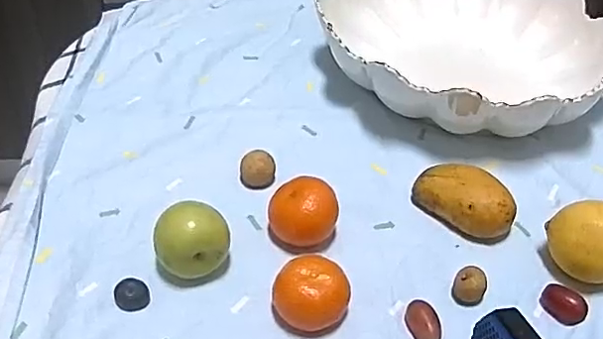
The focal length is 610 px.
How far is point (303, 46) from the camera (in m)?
0.595
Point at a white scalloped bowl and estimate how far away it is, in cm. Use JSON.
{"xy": [464, 46], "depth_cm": 58.0}
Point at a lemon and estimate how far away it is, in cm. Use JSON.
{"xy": [590, 242], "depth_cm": 32.7}
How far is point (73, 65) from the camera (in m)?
0.585
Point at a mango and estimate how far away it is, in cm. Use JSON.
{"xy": [464, 201], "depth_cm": 38.4}
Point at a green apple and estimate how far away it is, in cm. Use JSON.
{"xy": [190, 242], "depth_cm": 36.2}
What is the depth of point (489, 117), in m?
0.423
